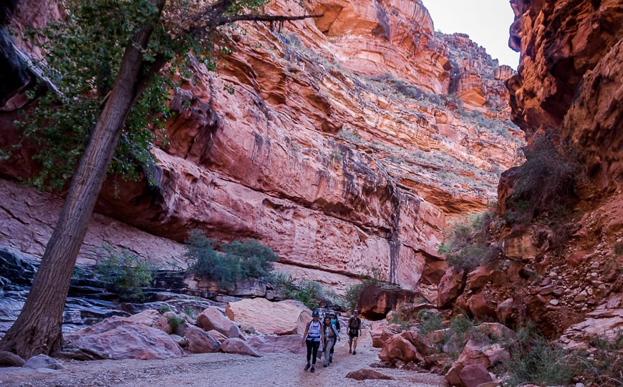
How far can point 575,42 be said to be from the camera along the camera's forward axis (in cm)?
1099

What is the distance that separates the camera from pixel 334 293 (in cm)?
2355

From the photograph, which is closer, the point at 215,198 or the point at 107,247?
the point at 107,247

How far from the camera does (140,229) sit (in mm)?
18953

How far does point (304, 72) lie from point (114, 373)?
30.1 m

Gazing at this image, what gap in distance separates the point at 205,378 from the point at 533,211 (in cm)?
887

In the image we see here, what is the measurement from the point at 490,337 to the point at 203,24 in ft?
28.0

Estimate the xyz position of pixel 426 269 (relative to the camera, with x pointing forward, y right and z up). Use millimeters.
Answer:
(33906, 9998, -6634)

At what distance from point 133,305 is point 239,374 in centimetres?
573

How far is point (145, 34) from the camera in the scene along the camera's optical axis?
757 centimetres

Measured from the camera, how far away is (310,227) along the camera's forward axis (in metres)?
26.0

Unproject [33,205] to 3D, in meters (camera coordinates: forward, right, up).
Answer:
(14.85, -10.60, -0.45)

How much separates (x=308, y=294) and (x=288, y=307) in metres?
5.05

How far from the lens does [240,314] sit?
12.6 metres

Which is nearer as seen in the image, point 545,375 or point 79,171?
point 545,375

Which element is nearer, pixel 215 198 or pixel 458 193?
pixel 215 198

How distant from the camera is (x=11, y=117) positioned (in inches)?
517

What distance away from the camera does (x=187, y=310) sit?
39.3 ft

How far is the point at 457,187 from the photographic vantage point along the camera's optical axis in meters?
39.1

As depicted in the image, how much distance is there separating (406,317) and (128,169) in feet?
36.1

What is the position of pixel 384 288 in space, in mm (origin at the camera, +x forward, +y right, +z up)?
(20922, 3901, -5093)

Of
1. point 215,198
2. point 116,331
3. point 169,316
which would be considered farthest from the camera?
point 215,198

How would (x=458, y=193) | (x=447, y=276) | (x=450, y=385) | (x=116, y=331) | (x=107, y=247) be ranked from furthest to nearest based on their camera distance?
(x=458, y=193), (x=107, y=247), (x=447, y=276), (x=116, y=331), (x=450, y=385)
